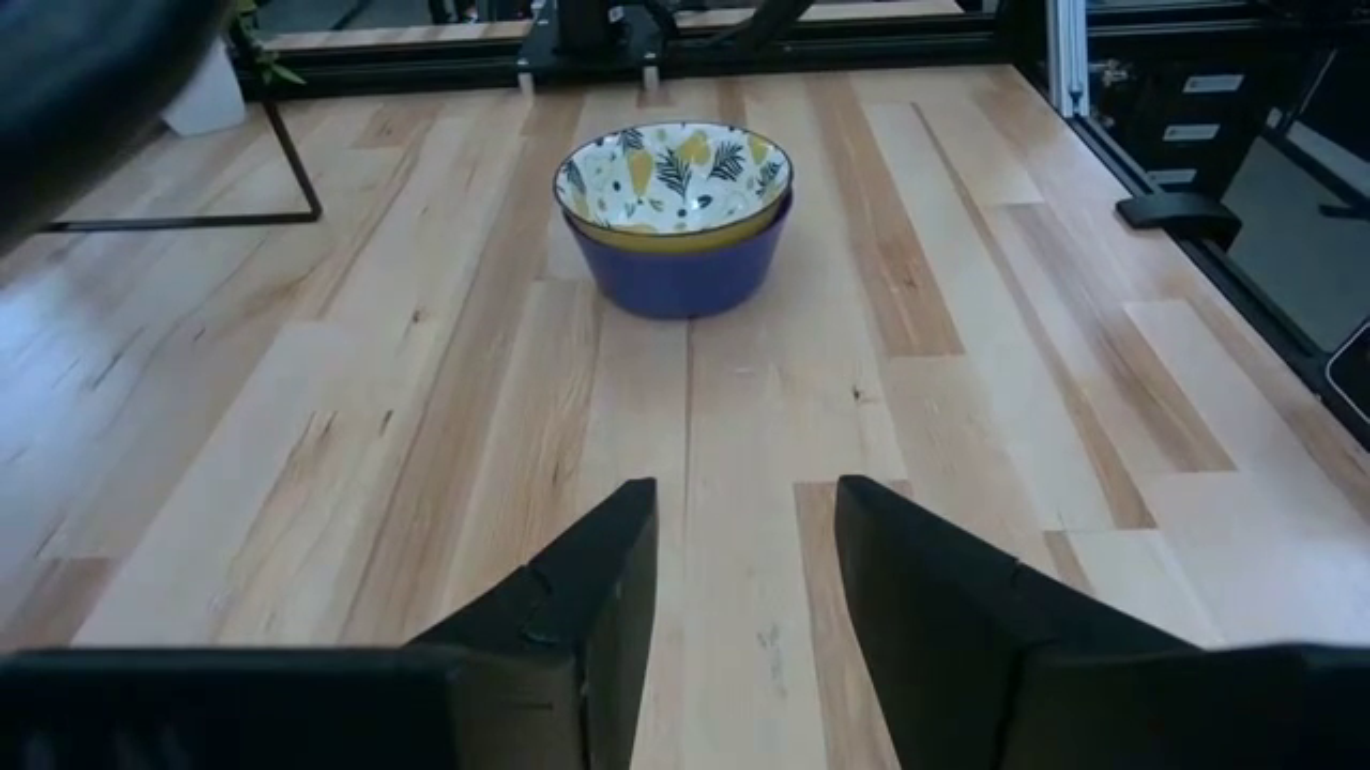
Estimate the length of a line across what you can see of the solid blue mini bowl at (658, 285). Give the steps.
Actual span ≈ 9.4 cm
Edge pixels: (591, 272), (773, 251)
Apparent span = √((773 − 591)² + (272 − 251)²) = 183 px
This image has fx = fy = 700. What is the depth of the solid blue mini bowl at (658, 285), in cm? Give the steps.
Depth = focal length × actual span / apparent span = 700 × 9.4 / 183 = 36.0 cm
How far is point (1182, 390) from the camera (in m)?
0.306
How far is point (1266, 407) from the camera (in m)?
0.296
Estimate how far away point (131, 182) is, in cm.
51.1
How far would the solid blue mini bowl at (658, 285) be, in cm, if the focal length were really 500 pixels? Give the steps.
Depth = focal length × actual span / apparent span = 500 × 9.4 / 183 = 25.7 cm
